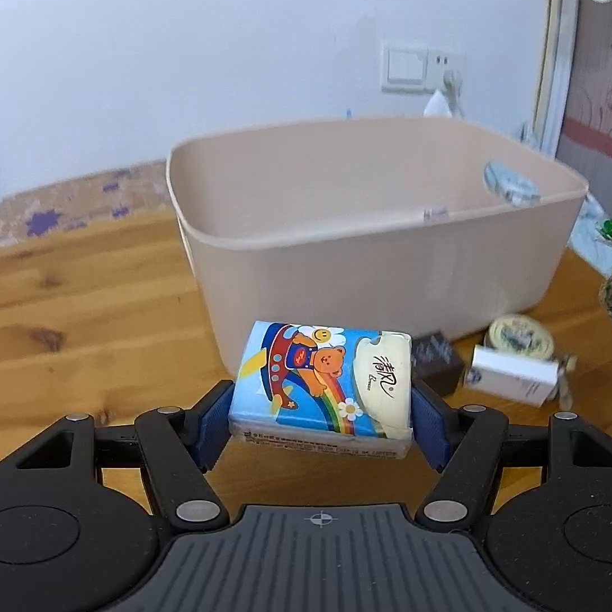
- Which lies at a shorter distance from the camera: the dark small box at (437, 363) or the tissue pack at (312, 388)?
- The tissue pack is in front.
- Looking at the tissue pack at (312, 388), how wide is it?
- Somewhere near 5.9 centimetres.
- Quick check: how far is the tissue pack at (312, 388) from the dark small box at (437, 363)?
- Estimated: 13.4 centimetres.
